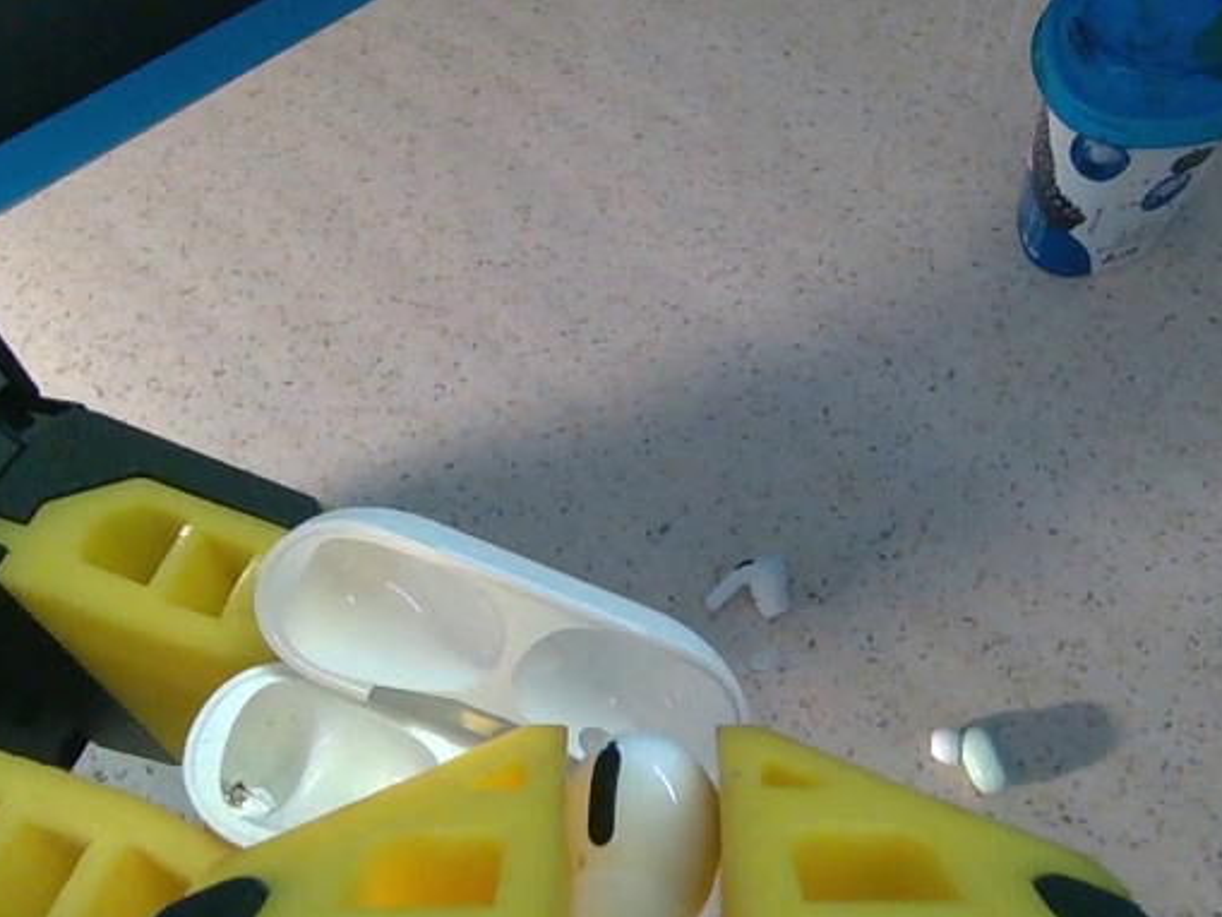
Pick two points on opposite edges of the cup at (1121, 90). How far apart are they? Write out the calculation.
Real span ≈ 9.0 cm
Endpoints: (1045, 10), (1200, 173)
Span in the image = √((1200 − 1045)² + (173 − 10)²) = 225 px
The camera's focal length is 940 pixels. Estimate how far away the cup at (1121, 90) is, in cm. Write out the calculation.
Depth = focal length × real span ÷ span in the image = 940 × 9.0 ÷ 225 = 37.6 cm
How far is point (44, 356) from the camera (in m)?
0.444
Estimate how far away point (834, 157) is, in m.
0.482
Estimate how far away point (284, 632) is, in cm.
10.7
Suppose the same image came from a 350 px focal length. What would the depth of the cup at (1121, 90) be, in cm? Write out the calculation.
Depth = focal length × real span ÷ span in the image = 350 × 9.0 ÷ 225 = 14.0 cm
